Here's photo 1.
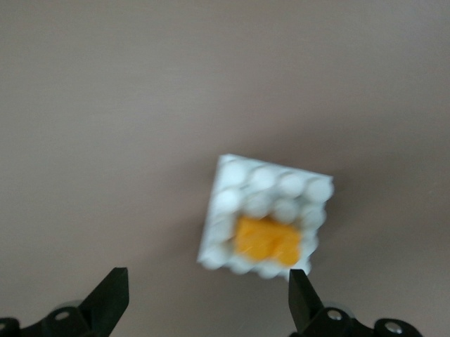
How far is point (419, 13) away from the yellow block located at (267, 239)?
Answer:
0.294 meters
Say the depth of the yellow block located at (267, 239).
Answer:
0.282 meters
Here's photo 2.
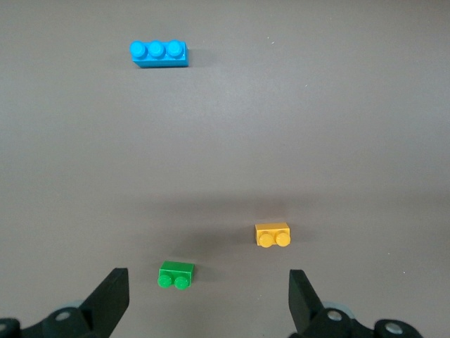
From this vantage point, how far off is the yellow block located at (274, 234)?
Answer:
0.514 meters
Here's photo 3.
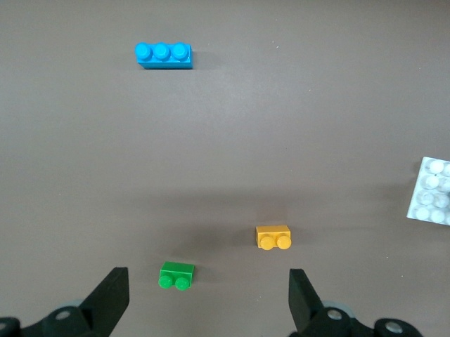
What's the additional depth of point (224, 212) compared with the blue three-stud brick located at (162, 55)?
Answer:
0.083 meters
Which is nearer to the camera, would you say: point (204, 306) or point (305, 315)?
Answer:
Point (305, 315)
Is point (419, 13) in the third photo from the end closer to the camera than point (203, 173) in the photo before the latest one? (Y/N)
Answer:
Y
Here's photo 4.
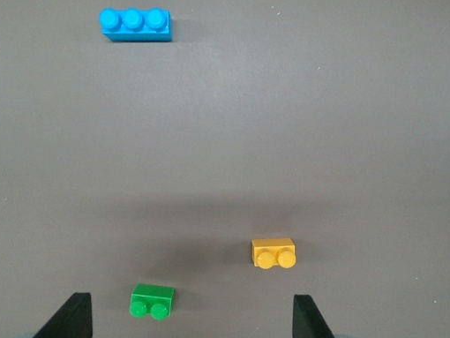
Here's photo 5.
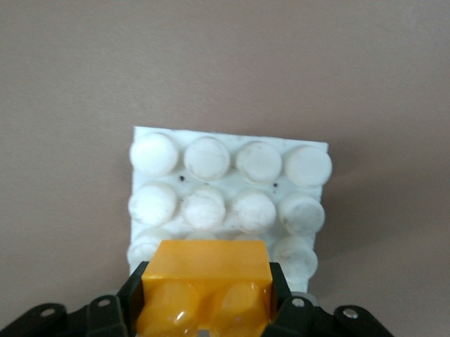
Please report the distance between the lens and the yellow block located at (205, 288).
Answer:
0.128 meters
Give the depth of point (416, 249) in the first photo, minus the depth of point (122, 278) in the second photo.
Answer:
0.199 meters
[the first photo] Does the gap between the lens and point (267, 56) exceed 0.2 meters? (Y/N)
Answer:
Y
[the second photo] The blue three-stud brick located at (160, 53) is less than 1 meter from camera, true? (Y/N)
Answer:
Y
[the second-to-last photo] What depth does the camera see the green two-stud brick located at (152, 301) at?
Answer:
0.522 meters
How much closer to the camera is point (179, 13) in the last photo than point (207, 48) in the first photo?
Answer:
0.121 meters
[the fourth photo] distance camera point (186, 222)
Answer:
0.547 meters
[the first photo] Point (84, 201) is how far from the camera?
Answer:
0.311 meters
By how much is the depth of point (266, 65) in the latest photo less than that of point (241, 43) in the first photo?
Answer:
0.114 meters
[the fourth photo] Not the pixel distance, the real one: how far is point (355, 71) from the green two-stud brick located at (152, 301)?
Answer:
0.470 meters
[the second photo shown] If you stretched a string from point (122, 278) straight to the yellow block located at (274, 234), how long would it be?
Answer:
0.403 meters
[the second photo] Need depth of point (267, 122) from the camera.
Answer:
0.525 meters
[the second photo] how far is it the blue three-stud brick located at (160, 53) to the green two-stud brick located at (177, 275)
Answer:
0.408 meters
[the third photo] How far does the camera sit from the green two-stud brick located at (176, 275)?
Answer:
0.527 meters
